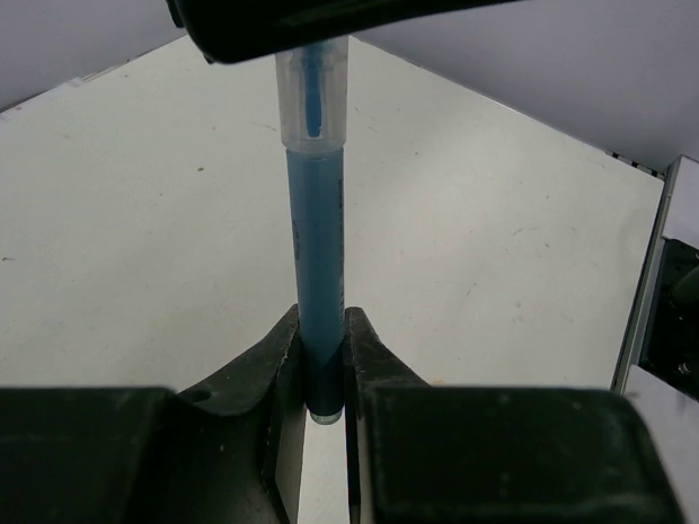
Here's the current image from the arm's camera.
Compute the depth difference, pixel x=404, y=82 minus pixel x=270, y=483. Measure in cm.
59.3 cm.

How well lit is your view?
The view is fairly dim, though the main shapes are still easy to make out.

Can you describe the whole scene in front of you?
Two dark gripper fingers close around a slim blue object that stands upright in the middle of the view, with a black part crossing the top. Behind it is a pale surface with small dark specks and scuffs, bordered by greyish areas in the upper corners. At the right edge there is part of a light-coloured item with a dark section.

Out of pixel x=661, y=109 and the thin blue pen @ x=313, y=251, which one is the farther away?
Pixel x=661, y=109.

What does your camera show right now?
A slim blue pen-like object with a clear section near its top is held upright between two dark gripper fingers above a pale, marked surface.

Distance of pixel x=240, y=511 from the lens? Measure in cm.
6.4 cm.

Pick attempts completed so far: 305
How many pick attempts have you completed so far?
I have completed 305 pick attempts so far.

